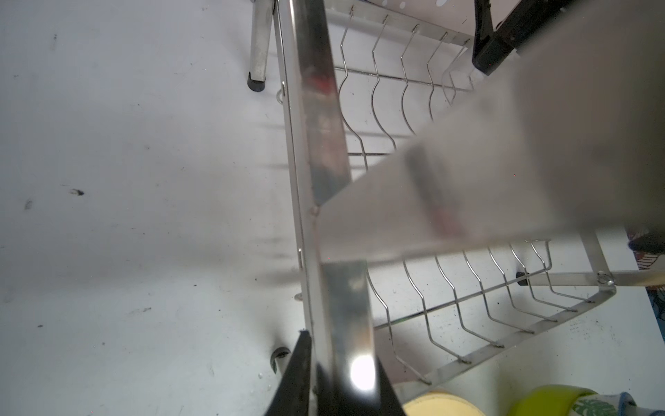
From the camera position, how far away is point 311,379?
0.07m

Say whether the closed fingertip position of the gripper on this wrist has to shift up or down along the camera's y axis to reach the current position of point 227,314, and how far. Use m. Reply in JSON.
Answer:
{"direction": "down", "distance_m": 0.026}

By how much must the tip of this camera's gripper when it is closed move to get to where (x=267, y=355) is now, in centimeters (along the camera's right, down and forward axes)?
(-4.7, 5.7, 8.2)

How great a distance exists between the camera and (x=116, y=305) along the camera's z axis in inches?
5.92

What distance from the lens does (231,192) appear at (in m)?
0.19

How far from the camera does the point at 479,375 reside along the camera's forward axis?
0.797ft

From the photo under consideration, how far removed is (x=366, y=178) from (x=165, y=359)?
7.18 inches

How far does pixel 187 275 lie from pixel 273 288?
62 millimetres

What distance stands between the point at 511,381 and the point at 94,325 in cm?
38.1

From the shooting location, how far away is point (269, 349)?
0.581ft

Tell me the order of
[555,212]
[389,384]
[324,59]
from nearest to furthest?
[555,212]
[389,384]
[324,59]

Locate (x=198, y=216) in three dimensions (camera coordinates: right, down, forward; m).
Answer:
(-0.101, 0.009, 0.178)

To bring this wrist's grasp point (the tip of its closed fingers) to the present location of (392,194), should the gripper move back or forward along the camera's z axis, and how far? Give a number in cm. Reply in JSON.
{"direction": "back", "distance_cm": 4.1}

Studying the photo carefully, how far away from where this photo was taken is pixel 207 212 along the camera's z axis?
0.18 meters

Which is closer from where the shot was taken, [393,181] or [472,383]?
[393,181]

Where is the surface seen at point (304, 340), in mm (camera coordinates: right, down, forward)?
(-8, 41, 75)

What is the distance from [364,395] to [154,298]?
0.16 metres

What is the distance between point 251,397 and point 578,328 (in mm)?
437

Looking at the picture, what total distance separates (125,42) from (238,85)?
0.285 ft

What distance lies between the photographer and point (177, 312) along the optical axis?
0.528 ft

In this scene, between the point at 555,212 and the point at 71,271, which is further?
the point at 71,271

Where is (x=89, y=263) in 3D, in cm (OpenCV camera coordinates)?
(-15.5, 3.7, 15.0)

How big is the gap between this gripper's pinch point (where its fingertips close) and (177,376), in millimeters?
130

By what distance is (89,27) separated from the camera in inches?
7.03

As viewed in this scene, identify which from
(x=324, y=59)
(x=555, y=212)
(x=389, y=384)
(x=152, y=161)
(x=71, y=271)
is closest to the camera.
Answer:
(x=555, y=212)

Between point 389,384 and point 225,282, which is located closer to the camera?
point 389,384

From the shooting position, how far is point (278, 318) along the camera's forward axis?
18.4cm
